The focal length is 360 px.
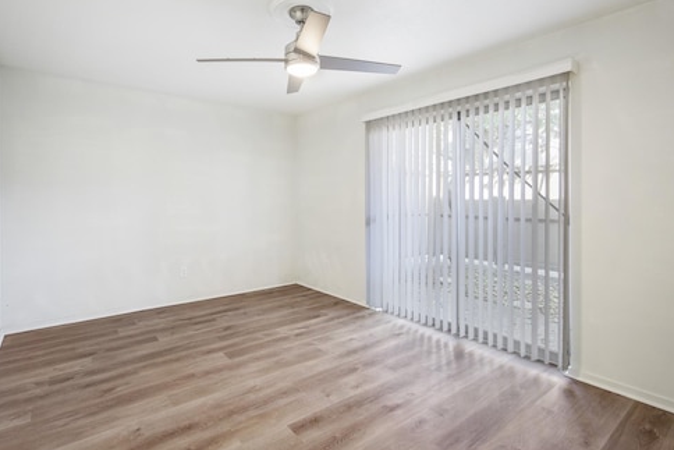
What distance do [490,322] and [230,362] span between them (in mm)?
2106

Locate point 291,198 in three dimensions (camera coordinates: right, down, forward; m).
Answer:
(-0.68, -0.40, 5.16)

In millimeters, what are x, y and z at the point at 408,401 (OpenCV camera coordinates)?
(425, 1075, 2324)

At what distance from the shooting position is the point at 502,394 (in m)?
2.43

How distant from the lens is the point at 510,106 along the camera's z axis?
287 centimetres

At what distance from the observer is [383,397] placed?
2.36 metres

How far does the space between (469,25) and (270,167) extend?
3.10 metres

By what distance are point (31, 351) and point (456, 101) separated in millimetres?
4128

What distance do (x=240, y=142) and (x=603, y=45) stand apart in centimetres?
370

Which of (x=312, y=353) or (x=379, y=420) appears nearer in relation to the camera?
(x=379, y=420)

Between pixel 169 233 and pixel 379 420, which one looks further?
pixel 169 233

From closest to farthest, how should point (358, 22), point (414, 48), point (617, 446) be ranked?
point (617, 446) < point (358, 22) < point (414, 48)

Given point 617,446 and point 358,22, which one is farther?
point 358,22

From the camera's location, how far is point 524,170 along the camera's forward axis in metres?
2.81

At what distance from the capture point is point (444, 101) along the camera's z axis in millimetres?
3234

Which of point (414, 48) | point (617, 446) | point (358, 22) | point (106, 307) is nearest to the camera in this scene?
point (617, 446)

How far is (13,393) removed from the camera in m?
2.22

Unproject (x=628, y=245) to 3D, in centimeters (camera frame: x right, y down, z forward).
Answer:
(182, 12, 244)

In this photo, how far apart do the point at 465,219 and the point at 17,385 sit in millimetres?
3549

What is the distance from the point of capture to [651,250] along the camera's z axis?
7.75ft

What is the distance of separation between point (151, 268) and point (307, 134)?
103 inches

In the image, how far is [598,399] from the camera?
7.98 feet

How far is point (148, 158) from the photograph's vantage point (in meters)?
3.82
